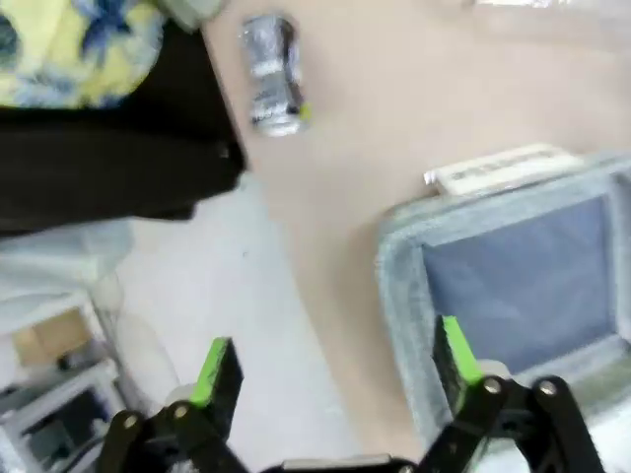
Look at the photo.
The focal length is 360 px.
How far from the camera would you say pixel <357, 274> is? 13.1 inches
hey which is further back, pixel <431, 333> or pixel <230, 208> pixel <230, 208>
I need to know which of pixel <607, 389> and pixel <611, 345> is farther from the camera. pixel <611, 345>
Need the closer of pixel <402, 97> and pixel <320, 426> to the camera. pixel <402, 97>
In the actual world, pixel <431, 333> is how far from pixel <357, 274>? 3.5 inches
